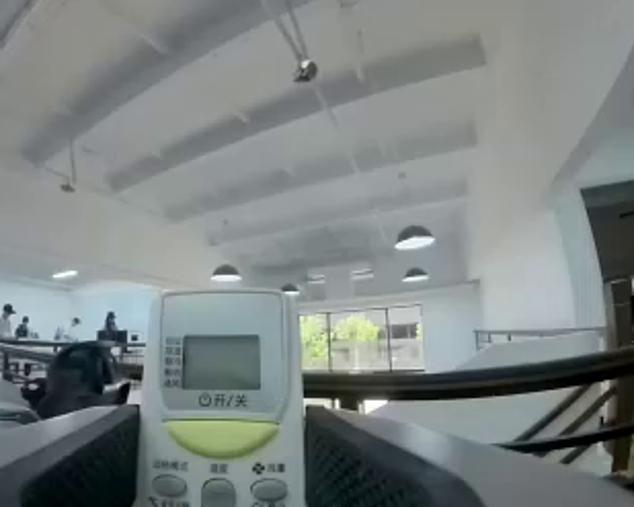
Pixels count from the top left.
[INFO] proximity winner the surface at (489, 93) vs the surface at (179, 249): The surface at (489, 93)
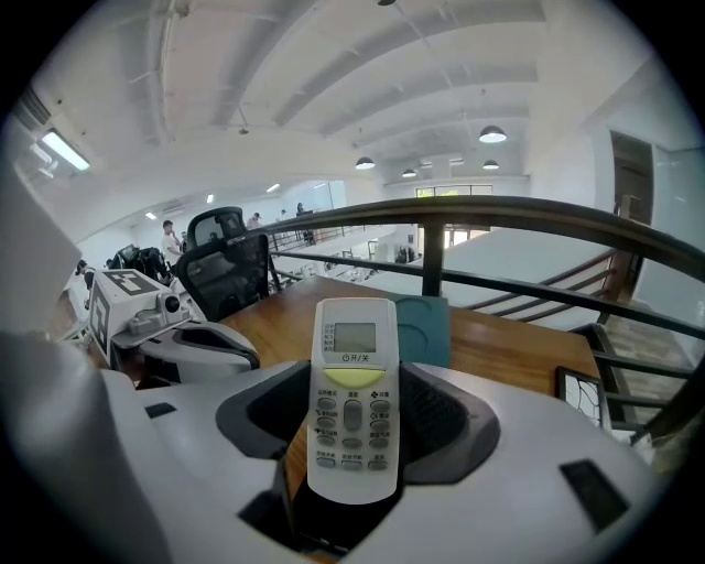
[INFO] proximity winner the surface at (259, 263) vs the surface at (216, 231): The surface at (216, 231)
